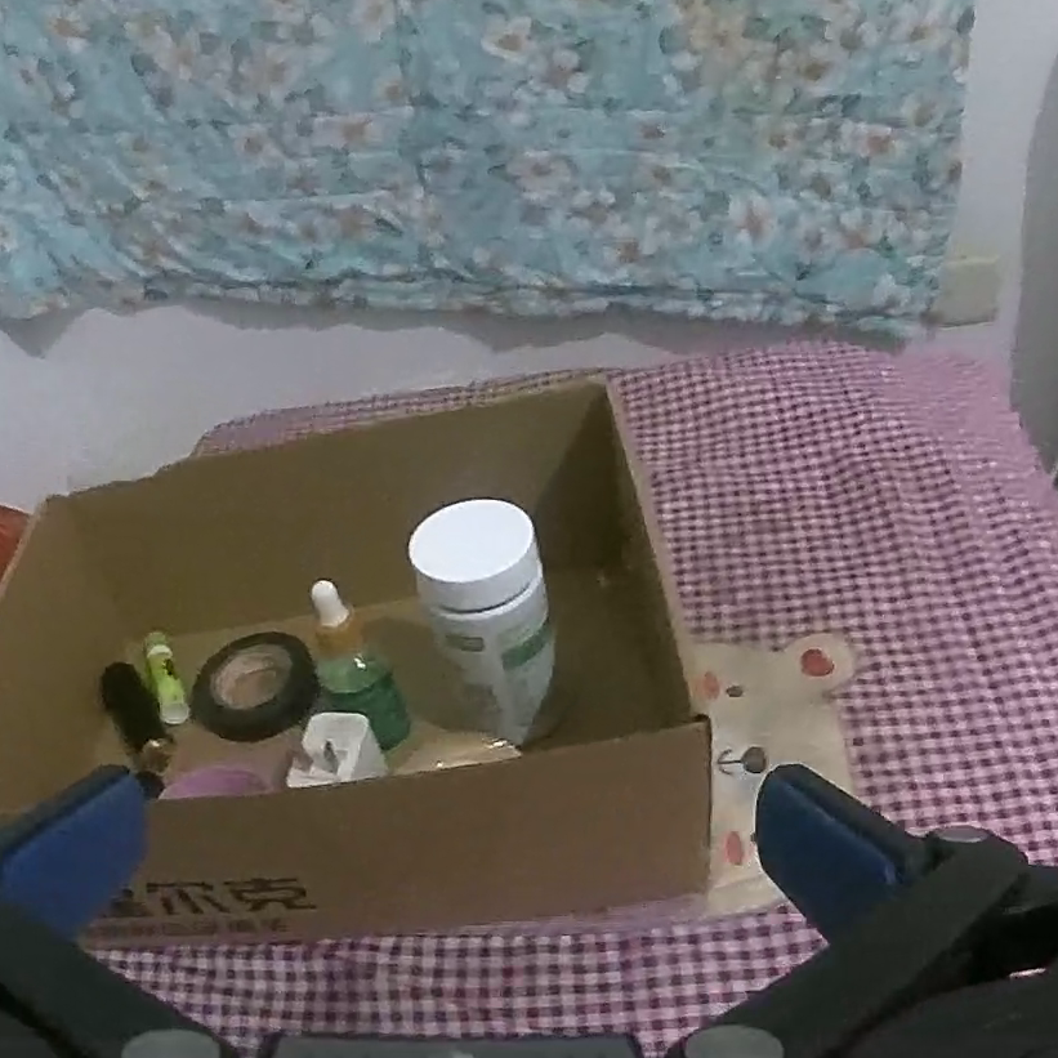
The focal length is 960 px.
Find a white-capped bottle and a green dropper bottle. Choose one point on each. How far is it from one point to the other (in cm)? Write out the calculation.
White-capped bottle: at (485, 615), depth ~ 37.6 cm
Green dropper bottle: at (355, 673), depth ~ 41.1 cm
Gap in the image plane ~ 6.2 cm
Depth gap = 41.1 - 37.6 = 3.5 cm
Total distance = sqrt(gap in the image plane**2 + depth gap**2) = sqrt(6.2**2 + 3.5**2) = 7.1 cm
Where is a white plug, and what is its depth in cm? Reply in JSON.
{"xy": [339, 753], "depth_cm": 38.6}
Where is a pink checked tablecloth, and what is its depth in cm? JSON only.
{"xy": [911, 593], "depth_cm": 44.5}
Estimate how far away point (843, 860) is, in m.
0.098
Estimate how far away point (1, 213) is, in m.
1.082
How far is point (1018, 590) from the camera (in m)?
0.425
